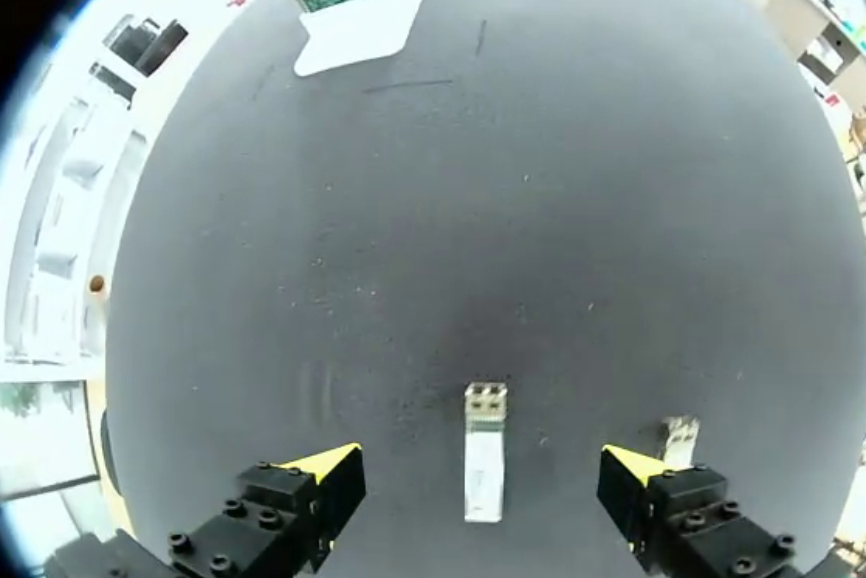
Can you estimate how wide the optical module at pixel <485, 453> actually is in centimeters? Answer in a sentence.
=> The estimated width of the optical module at pixel <485, 453> is 1.5cm.
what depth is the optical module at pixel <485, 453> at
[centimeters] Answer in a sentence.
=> The distance between the lens and the optical module at pixel <485, 453> is 11.8cm.
